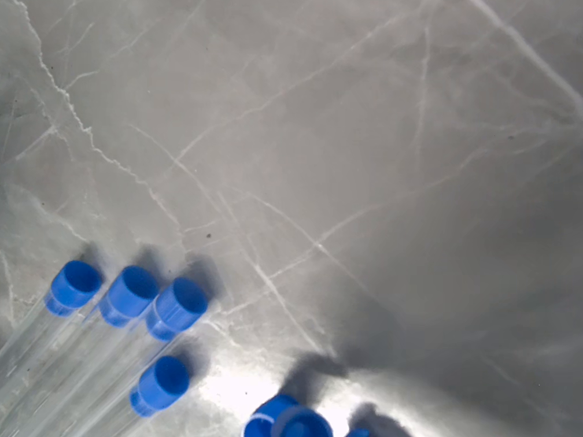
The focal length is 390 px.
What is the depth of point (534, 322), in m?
0.102
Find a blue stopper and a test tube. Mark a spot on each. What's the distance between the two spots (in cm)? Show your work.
Blue stopper: pixel (74, 286), depth ~ 15.2 cm
Test tube: pixel (159, 388), depth ~ 13.5 cm
Gap in the image plane ~ 4.9 cm
Depth gap = 15.2 - 13.5 = 1.7 cm
Distance = sqrt(gap in the image plane**2 + depth gap**2) = sqrt(4.9**2 + 1.7**2) = 5.2 cm
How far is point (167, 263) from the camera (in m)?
0.148
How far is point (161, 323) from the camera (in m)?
0.135
